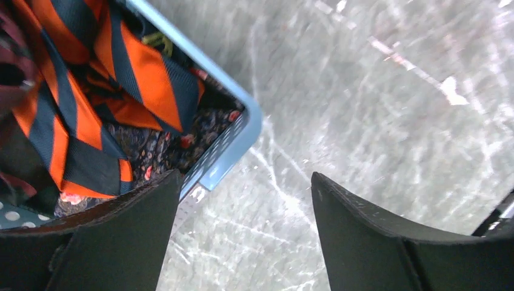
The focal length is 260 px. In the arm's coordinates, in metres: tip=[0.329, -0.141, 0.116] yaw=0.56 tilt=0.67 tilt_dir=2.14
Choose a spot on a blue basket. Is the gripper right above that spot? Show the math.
Blue basket: at (236, 139)
Spot straight below the gripper: (250, 141)
Error right in the picture ≈ -0.007 m
Error up in the picture ≈ 0.017 m
Picture right, in the arm's axes = (cos(yaw), sin(yaw)) = (cos(0.56), sin(0.56)) = (0.847, 0.531)
Picture up, in the arm's axes = (-sin(yaw), cos(yaw)) = (-0.531, 0.847)
Move = error right × picture right + error up × picture up = -0.007 × (0.847, 0.531) + 0.017 × (-0.531, 0.847) = (-0.015, 0.011) m
Goal = tip + move = (0.329, -0.141) + (-0.015, 0.011) = (0.314, -0.130) m
Length of the move = √((-0.015)² + 0.011²) = 0.019 m
Lined up (within 0.02 m)? 0.019 < 0.02, so yes
